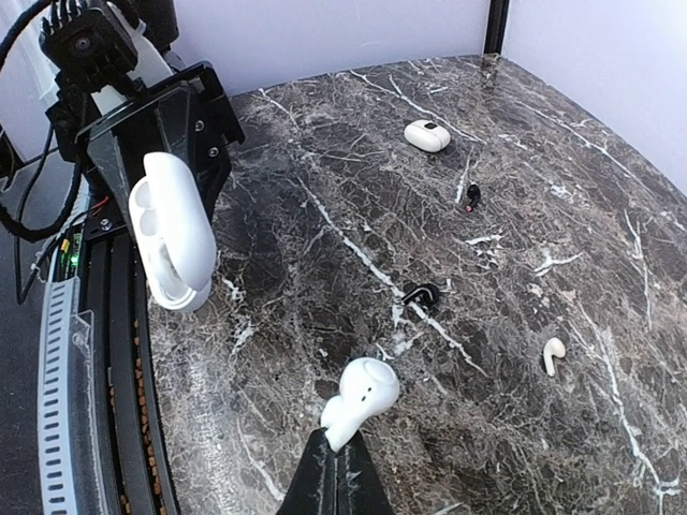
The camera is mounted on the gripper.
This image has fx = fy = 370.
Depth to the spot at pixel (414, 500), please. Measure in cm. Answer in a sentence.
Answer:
The depth of the spot at pixel (414, 500) is 19.9cm.
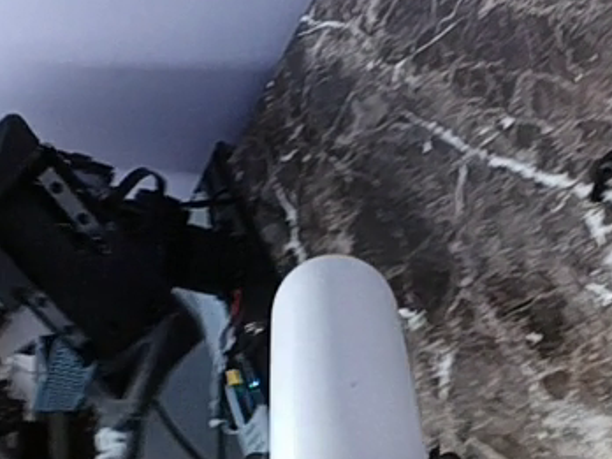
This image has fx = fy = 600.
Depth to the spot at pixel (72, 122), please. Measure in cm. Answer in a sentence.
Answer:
The depth of the spot at pixel (72, 122) is 67.5cm.
